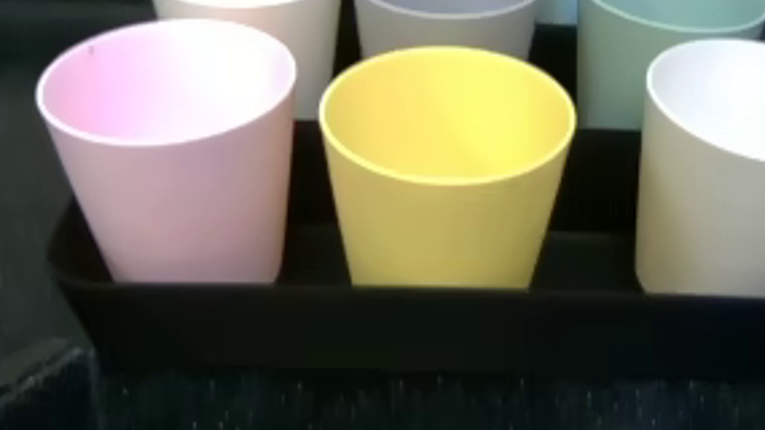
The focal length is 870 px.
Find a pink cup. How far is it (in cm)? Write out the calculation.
Position in the image: (167, 98)
Opposite edges: (166, 22), (166, 280)
Size in the image = 280 - 22 = 258 px
Physical size ~ 8.2 cm
Distance from the camera = focal length * physical size / size in the image = 870 * 8.2 / 258 = 27.7 cm
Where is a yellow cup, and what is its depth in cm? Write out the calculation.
Position in the image: (446, 119)
Opposite edges: (446, 47), (446, 286)
Size in the image = 286 - 47 = 239 px
Physical size ~ 7.8 cm
Distance from the camera = focal length * physical size / size in the image = 870 * 7.8 / 239 = 28.4 cm
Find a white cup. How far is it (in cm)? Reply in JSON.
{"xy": [763, 130], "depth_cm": 29.7}
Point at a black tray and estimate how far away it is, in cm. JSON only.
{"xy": [583, 329], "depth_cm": 26.5}
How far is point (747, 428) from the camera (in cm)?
27.2
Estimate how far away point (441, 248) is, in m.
0.249
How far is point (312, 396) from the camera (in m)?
0.275
